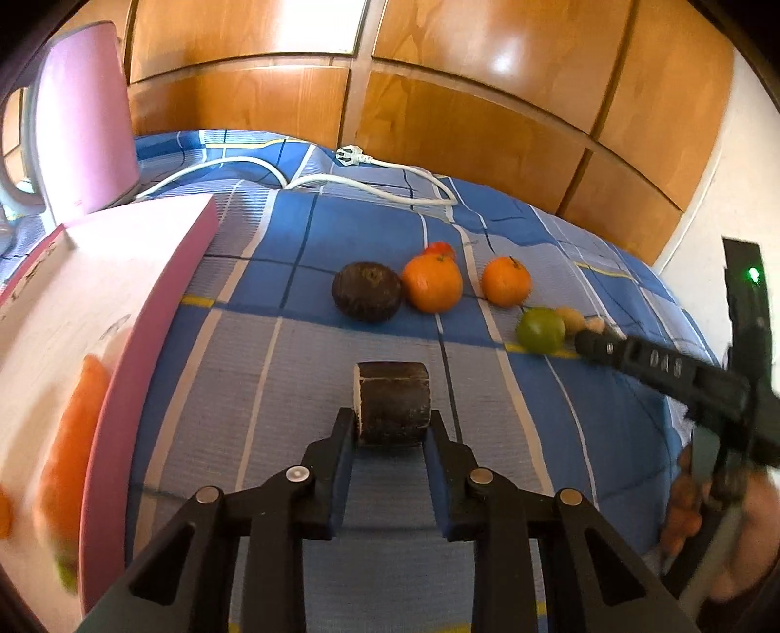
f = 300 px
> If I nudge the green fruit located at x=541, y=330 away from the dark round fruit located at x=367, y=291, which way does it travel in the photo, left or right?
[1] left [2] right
2
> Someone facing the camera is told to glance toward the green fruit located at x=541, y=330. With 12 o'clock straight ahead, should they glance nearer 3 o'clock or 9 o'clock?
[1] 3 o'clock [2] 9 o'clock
2
